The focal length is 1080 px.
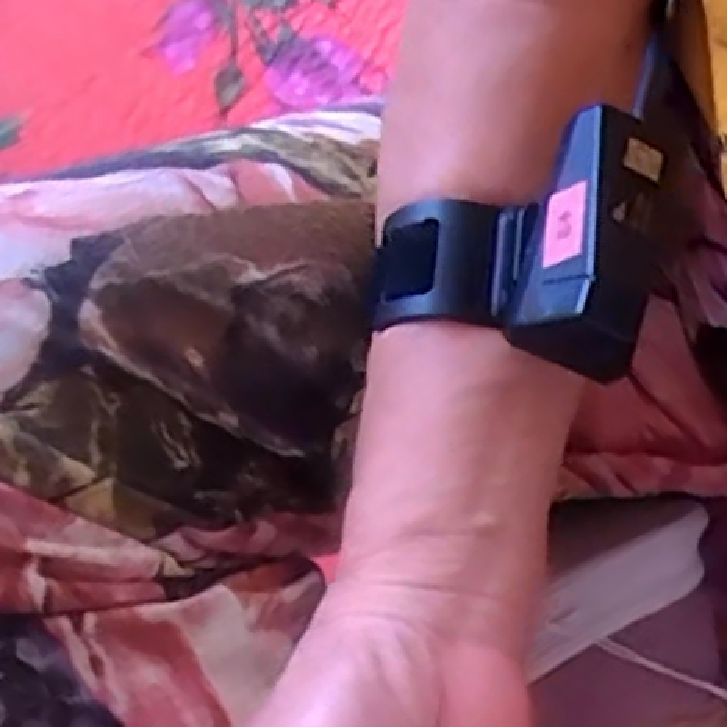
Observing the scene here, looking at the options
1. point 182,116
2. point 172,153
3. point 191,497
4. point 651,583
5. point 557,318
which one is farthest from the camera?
point 182,116

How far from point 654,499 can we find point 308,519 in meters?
0.140

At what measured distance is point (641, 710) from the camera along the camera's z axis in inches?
16.04

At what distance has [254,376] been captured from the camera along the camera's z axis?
319 millimetres

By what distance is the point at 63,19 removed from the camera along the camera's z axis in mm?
568

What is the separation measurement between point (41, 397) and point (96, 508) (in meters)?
0.033

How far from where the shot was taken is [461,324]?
30.5 cm

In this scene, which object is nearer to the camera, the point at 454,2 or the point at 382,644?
the point at 382,644

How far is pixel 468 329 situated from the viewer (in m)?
0.304

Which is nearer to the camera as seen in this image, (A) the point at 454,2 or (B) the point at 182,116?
(A) the point at 454,2

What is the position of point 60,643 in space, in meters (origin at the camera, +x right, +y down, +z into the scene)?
(-0.082, 0.076, 0.289)

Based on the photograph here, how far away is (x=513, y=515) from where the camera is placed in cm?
29.6

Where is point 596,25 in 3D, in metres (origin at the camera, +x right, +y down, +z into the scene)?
(0.069, -0.099, 0.324)

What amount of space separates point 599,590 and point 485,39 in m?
0.196

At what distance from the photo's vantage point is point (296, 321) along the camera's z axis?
32.7 cm

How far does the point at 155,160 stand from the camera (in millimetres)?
337

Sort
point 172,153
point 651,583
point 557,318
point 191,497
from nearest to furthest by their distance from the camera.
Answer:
point 557,318 < point 191,497 < point 172,153 < point 651,583

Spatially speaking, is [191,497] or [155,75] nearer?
[191,497]

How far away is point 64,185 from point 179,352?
0.205 ft

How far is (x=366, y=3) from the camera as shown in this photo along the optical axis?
1.937ft

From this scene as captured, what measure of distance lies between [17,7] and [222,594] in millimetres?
388

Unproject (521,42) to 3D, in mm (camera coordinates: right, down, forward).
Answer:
(45, -92, 317)

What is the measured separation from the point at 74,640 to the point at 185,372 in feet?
0.259
